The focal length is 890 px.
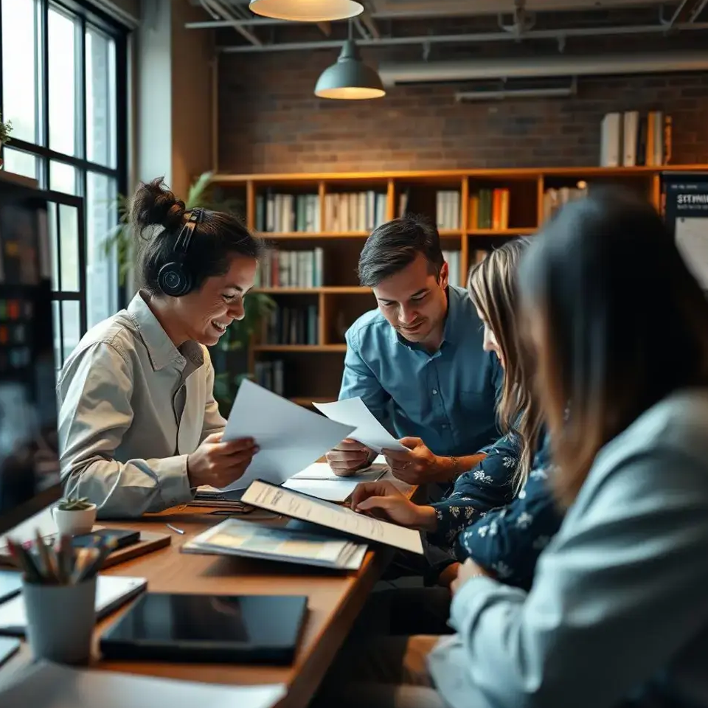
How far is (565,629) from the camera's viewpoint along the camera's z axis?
2.85 feet

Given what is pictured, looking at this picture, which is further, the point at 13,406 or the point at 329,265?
the point at 329,265

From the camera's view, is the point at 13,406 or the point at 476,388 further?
the point at 476,388

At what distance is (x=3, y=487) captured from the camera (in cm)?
107

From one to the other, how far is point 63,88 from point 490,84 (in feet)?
8.38

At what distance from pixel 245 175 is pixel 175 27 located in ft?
3.12

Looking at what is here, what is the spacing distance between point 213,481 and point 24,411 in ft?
1.94

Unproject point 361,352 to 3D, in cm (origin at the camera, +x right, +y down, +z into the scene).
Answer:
(2, -1, 274)

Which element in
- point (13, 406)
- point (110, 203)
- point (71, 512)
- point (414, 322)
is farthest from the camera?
point (110, 203)

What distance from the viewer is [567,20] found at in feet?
17.9

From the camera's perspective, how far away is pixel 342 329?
5.59 meters

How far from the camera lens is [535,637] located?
896 mm

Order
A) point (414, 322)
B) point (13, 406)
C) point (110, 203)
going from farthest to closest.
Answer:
point (110, 203), point (414, 322), point (13, 406)

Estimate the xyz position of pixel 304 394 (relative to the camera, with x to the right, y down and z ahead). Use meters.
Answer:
(-0.32, 0.27, 5.80)

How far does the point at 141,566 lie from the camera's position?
1.36 m

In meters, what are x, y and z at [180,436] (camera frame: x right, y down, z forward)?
(-0.40, 0.19, 2.07)

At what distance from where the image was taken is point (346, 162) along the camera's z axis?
572 centimetres

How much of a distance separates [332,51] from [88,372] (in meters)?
4.44

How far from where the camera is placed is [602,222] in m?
0.98

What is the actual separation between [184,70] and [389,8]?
127cm

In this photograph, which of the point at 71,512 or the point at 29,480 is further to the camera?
the point at 71,512

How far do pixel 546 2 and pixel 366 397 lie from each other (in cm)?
337

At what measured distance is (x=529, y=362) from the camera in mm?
1516
